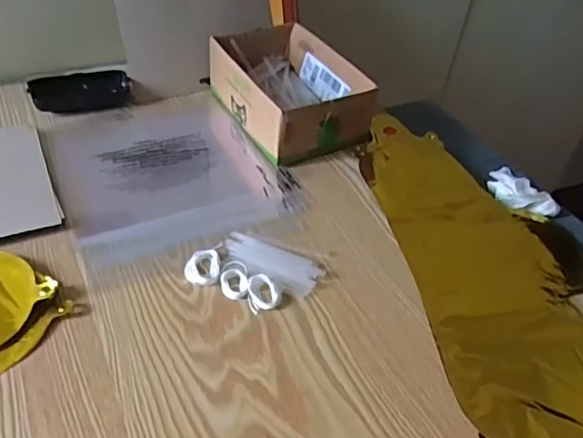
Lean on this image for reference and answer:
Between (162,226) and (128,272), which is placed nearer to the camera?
(128,272)

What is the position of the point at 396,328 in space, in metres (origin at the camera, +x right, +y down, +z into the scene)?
(0.086, 0.090, 0.448)

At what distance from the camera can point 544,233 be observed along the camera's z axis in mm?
572

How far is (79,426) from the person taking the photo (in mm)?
370

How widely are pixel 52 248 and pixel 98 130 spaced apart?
19.5cm

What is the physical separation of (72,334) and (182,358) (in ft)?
0.291

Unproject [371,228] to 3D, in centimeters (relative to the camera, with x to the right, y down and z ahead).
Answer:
(7.8, 0.9, 53.3)

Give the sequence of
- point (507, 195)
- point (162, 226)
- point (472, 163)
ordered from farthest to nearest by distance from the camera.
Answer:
point (472, 163) > point (507, 195) > point (162, 226)

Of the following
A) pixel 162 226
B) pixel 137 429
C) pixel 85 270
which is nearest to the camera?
pixel 137 429

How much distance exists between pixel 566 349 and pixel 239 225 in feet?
0.994

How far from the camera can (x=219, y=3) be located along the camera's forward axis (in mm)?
700

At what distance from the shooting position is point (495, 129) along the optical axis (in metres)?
1.066

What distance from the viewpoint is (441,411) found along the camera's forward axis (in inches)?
15.57

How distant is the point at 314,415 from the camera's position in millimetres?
387

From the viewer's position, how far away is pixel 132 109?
0.678 meters

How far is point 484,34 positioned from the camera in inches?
39.23

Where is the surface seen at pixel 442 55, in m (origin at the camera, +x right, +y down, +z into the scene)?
(0.290, -0.312, 1.047)

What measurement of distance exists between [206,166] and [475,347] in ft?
1.074

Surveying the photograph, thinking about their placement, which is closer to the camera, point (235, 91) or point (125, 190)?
point (125, 190)

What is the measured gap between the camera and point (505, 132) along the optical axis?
1.063 meters

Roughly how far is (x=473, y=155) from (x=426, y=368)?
1.171ft

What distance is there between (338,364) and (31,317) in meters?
0.242
